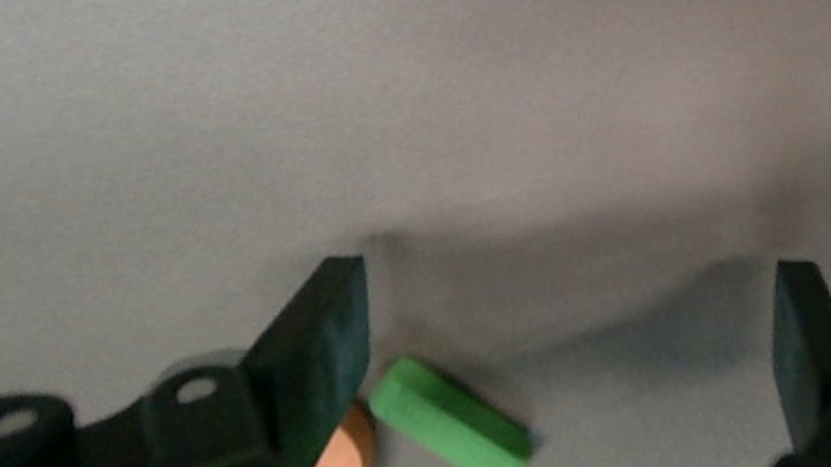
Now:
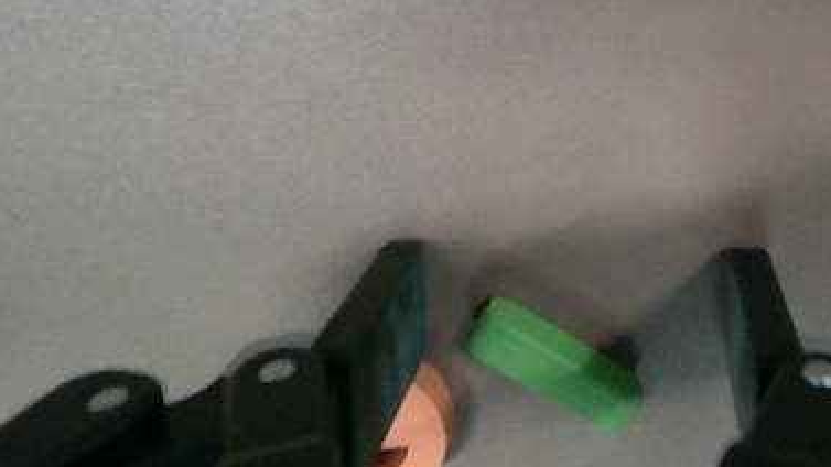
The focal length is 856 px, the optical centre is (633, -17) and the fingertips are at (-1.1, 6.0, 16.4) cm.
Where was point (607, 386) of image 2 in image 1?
[498, 445]
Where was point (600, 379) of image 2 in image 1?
[492, 439]
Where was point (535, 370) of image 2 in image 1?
[430, 430]
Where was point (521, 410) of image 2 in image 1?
[418, 459]
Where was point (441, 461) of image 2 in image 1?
out of view
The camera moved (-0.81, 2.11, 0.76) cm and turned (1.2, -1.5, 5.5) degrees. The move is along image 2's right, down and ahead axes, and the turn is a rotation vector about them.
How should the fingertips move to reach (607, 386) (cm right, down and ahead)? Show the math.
Match in image 1: (498, 445)
Lens distortion: small
Without the rotation = (498, 445) rotated by (-1.2, 1.5, -5.5) degrees = (565, 477)
Disparity in y = 477 - 386 = 91 px
Pixels from centre = 477 - (-17) = 494 px
Depth = (focal length * move down - pixels from centre * move ahead) / disparity = (856 * 2.11 - 494 * 0.76) / 91 = (1806.16 - 375.44) / 91 = 1430.72 / 91 = 15.7 cm
Right of the camera = (x - centre x) * depth / focal length = (607 - 633) * 15.7 / 856 = -0.5 cm
Down from the camera = (y - centre y) * depth / focal length = (386 - (-17)) * 15.7 / 856 = 7.4 cm
From the fingertips = (right, down, depth) - fingertips = (-0.5, 7.4, 15.7) - (-1.1, 6.0, 16.4) = (0.6, 1.4, -0.7) cm
Would closing now pinch that exact spot? maybe
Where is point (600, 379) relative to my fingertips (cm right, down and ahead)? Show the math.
Match in image 1: (492, 439)
Lens distortion: small
Without the rotation = (492, 439) rotated by (-1.2, 1.5, -5.5) degrees = (559, 471)
Disparity in y = 471 - 379 = 92 px
Pixels from centre = 471 - (-17) = 488 px
Depth = (focal length * move down - pixels from centre * move ahead) / disparity = (856 * 2.11 - 488 * 0.76) / 92 = (1806.16 - 370.88) / 92 = 1435.28 / 92 = 15.6 cm
Right of the camera = (x - centre x) * depth / focal length = (600 - 633) * 15.6 / 856 = -0.6 cm
Down from the camera = (y - centre y) * depth / focal length = (379 - (-17)) * 15.6 / 856 = 7.2 cm
From the fingertips = (right, down, depth) - fingertips = (-0.6, 7.2, 15.6) - (-1.1, 6.0, 16.4) = (0.5, 1.2, -0.8) cm
Would closing now pinch that exact spot? maybe
